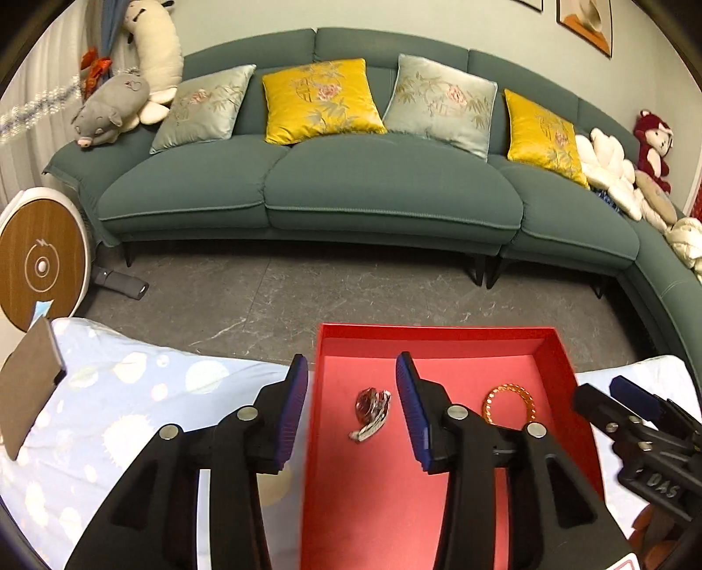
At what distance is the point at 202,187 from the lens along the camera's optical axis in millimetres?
620

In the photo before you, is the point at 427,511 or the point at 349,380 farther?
the point at 349,380

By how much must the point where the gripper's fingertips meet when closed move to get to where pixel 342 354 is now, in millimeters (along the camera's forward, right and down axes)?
(118, -9, 21)

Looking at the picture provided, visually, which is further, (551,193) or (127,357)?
(551,193)

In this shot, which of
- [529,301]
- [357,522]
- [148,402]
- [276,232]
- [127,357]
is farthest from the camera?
[529,301]

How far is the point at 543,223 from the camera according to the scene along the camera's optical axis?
622 mm

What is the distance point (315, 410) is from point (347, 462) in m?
0.055

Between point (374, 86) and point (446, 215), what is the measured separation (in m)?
0.695

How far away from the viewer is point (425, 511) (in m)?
0.154

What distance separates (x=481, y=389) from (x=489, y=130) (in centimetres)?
101.1

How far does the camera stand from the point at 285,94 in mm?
769

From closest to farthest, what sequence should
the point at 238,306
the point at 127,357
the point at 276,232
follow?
the point at 127,357 < the point at 276,232 < the point at 238,306

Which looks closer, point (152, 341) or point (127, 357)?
point (127, 357)

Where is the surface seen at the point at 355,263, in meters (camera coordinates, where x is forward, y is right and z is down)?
(0.958, 0.011, -0.111)

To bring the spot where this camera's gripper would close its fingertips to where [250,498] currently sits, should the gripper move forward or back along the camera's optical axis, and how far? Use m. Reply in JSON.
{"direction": "back", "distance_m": 0.084}

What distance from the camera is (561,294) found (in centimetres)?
90.2

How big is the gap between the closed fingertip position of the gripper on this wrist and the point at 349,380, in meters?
0.113

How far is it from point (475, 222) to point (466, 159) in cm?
26.6

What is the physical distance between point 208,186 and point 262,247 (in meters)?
0.397

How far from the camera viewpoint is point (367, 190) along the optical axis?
0.620 m

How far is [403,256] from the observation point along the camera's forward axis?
0.997 metres

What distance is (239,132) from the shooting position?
891 millimetres

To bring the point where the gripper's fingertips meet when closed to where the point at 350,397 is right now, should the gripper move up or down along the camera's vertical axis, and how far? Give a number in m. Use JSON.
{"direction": "down", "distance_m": 0.054}

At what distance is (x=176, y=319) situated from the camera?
740 millimetres

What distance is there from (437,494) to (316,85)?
1110 mm

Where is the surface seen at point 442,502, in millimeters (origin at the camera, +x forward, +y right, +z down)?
(159, 71, 163)

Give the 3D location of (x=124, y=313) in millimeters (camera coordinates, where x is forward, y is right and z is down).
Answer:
(733, -831, 68)
